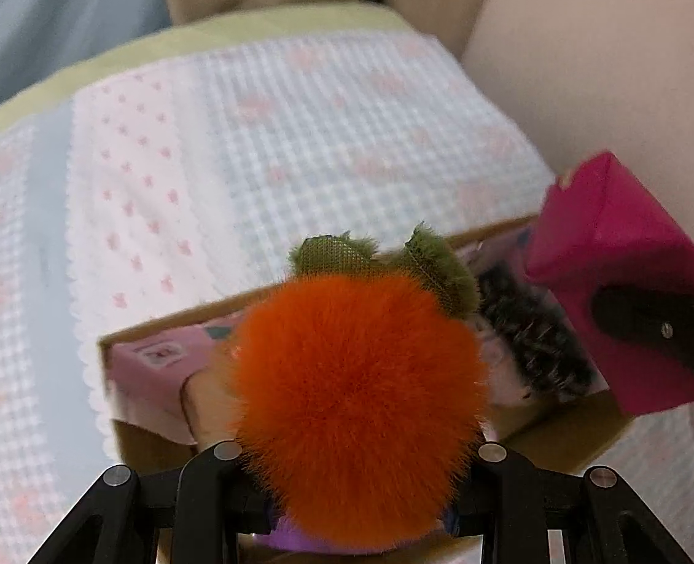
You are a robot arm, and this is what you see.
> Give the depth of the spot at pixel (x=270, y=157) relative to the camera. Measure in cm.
The depth is 37.3 cm.
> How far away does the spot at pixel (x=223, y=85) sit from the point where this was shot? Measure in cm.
Looks like 41.4 cm.
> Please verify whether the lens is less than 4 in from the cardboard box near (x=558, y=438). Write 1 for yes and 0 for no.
0
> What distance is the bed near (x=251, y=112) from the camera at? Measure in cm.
The camera is 39.8 cm from the bed near (x=251, y=112).
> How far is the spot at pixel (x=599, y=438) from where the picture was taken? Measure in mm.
Roughly 195 mm.
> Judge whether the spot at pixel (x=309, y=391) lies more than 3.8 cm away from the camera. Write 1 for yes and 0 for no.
1
